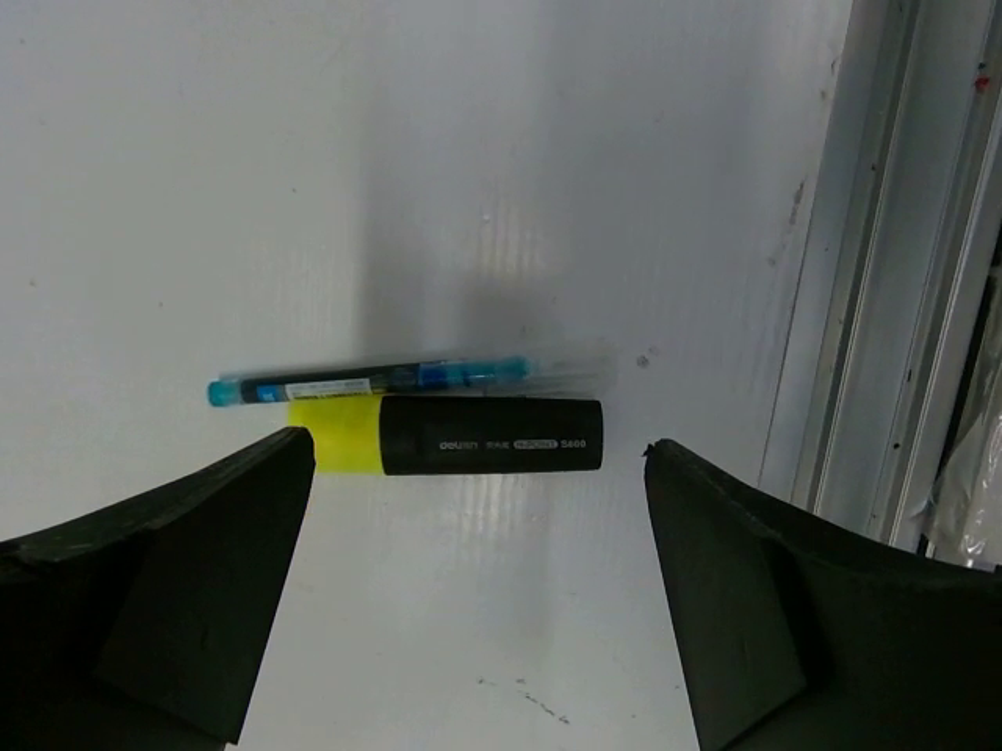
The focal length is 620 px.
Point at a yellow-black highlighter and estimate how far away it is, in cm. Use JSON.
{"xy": [364, 434], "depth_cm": 20.2}
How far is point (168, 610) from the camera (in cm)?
8.8
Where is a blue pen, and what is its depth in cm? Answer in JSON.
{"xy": [446, 374], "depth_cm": 20.3}
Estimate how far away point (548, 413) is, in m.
0.200
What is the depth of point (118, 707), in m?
0.078
